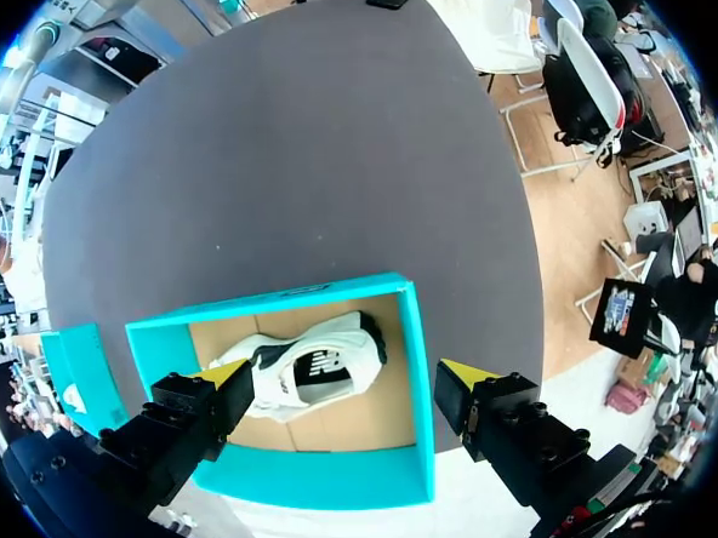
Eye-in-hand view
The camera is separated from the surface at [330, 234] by 35.4 cm.
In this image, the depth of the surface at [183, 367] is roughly 33.1 cm.
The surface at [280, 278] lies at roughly 36.1 cm from the camera.
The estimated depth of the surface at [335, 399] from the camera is 26.2 cm.
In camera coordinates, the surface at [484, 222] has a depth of 34.0 cm.
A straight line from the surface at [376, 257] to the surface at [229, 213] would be 23.9 cm long.
